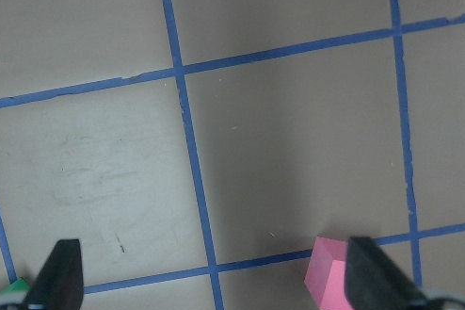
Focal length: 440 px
How much do the fingers need to go left or right to get in line with the pink cube at <326, 272>?
Right: 13.4cm.
For this image, determine the depth of the pink cube at <326, 272>.
46.2cm.
Up-down offset from the TCP line to the pink cube at <326, 272>, per the wrist camera?
Down: 16.1cm.
